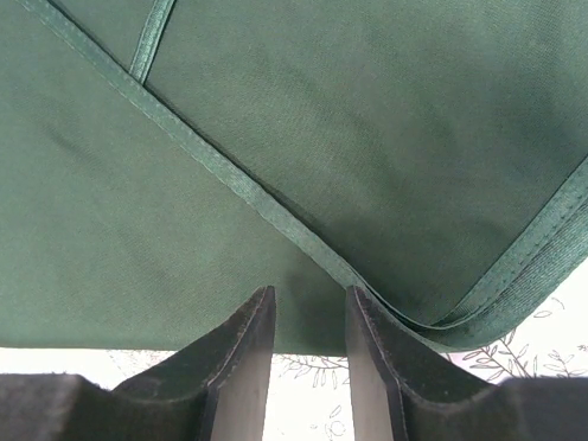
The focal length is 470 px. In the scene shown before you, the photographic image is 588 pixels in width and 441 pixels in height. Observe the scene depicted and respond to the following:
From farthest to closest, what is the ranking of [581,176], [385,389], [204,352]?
[581,176]
[204,352]
[385,389]

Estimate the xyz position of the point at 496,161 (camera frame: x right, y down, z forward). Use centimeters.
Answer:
(6.1, -1.8, 13.8)

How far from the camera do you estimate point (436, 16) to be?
0.464 feet

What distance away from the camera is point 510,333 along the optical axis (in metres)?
0.14

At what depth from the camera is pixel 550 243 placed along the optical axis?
0.440 ft

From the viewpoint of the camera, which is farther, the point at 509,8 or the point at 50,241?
the point at 50,241

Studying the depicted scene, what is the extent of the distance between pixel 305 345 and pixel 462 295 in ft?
0.20

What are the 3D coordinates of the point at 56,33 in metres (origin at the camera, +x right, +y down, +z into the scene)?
(-0.102, -0.080, 0.206)

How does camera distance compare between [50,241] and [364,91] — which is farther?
[50,241]

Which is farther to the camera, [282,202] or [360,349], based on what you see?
[282,202]

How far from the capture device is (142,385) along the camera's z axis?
0.07m

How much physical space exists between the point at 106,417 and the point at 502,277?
0.426 feet

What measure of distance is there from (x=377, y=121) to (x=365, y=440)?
3.90 inches

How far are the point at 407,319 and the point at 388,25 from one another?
3.74 inches

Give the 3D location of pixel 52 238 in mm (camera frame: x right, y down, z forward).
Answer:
(-113, 9, 222)

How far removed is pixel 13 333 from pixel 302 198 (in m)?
0.18

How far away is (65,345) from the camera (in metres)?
0.23

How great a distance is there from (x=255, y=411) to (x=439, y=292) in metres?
0.08

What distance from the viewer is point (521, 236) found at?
0.450ft

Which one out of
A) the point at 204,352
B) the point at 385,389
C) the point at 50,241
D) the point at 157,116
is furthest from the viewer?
the point at 50,241

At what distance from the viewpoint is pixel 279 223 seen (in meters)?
0.17

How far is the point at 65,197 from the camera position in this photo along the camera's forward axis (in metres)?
0.22

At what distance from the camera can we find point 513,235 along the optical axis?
13.8cm
